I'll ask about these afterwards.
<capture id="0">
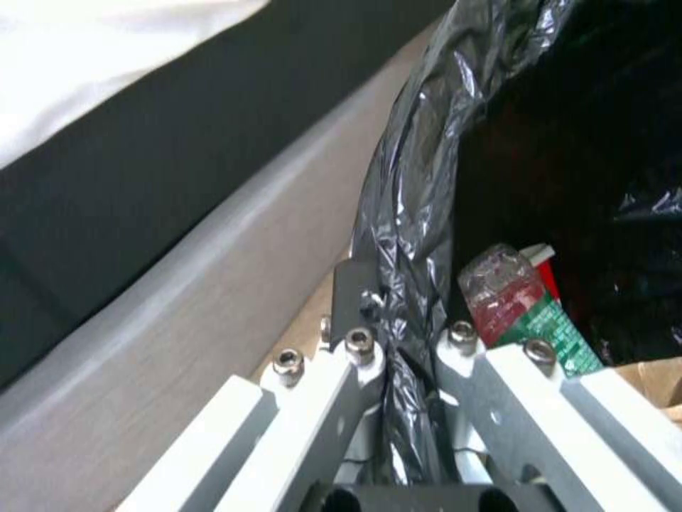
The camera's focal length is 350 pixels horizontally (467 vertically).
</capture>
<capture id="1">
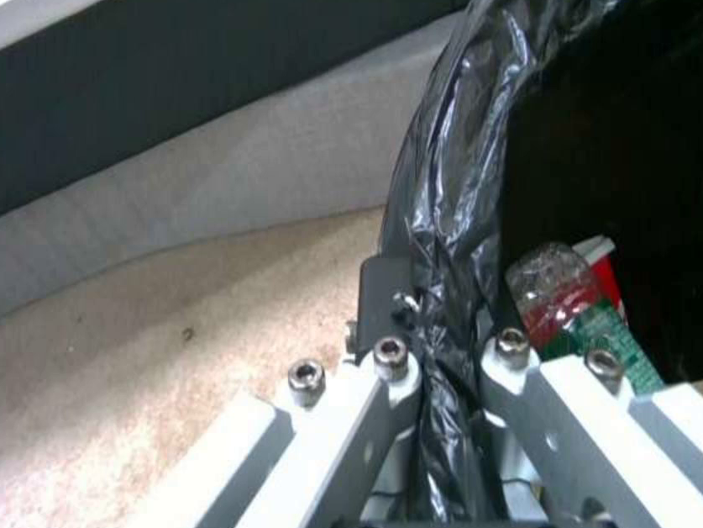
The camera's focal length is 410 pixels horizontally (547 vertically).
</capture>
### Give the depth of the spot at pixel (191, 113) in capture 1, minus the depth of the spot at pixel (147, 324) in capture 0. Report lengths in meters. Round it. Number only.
0.10

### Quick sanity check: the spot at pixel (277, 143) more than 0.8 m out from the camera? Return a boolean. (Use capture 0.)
False

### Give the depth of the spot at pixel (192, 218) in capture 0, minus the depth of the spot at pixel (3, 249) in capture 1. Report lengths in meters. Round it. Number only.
-0.25

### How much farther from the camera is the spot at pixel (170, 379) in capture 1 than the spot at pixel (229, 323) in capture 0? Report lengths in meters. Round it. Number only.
0.10

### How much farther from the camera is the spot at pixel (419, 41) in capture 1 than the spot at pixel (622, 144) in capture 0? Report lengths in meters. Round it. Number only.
0.28

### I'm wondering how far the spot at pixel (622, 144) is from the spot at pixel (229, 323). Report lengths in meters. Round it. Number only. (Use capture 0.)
0.41

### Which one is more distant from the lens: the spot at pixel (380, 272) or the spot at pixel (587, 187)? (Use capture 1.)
spot at pixel (587, 187)

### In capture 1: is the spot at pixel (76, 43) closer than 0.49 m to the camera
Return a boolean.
True

